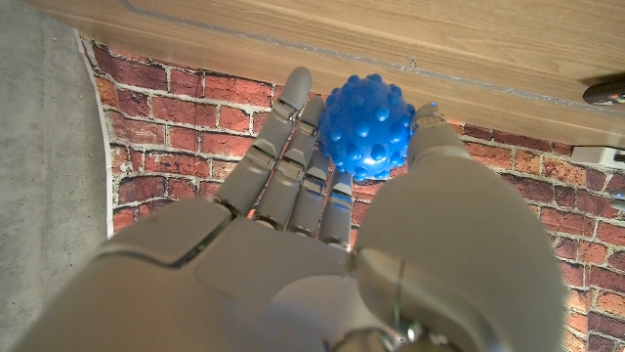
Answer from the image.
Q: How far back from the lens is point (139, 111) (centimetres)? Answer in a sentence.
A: Measured from the camera, point (139, 111) is 57.3 centimetres away.
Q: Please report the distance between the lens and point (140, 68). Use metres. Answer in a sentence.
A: Relative to the camera, point (140, 68) sits at a depth of 0.555 metres.
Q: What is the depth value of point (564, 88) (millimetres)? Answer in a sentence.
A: Seen from the camera, point (564, 88) lies at a depth of 313 millimetres.
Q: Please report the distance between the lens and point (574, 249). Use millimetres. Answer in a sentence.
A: Point (574, 249) sits 632 millimetres from the camera.
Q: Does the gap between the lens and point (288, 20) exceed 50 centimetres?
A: No
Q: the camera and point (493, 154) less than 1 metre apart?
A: Yes
